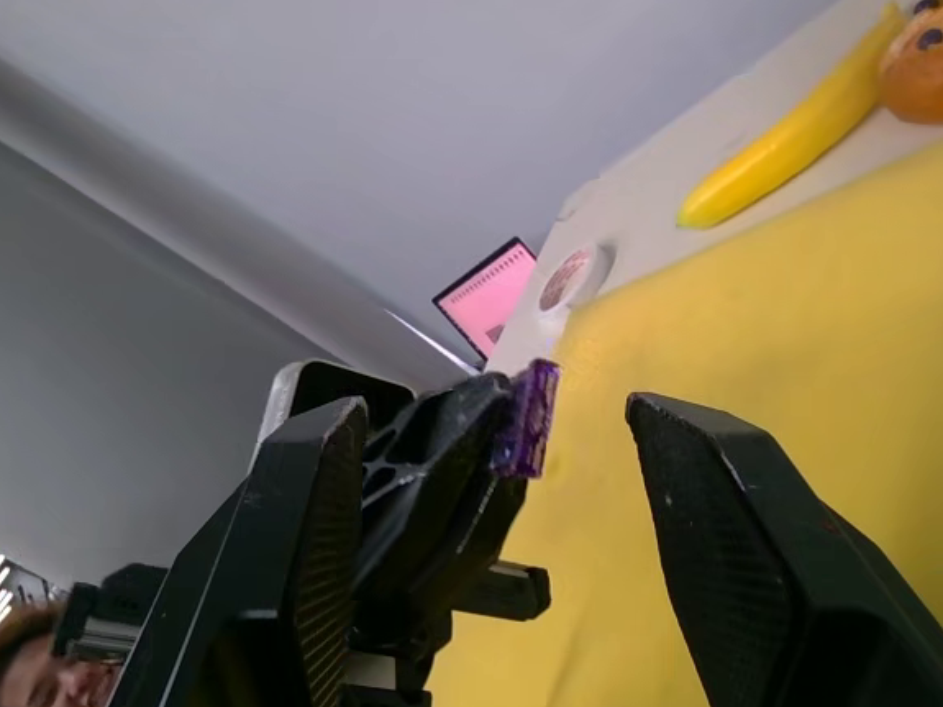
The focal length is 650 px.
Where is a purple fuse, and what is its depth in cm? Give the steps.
Location: (519, 447)
Endpoints: (514, 477), (536, 359)
Apparent size = √((536 − 514)² + (477 − 359)²) = 120 px
Actual size ≈ 2.1 cm
Depth = focal length × actual size ÷ apparent size = 650 × 2.1 ÷ 120 = 11.4 cm
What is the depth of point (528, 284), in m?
0.817
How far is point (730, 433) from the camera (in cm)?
7.7
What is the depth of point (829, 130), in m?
0.443
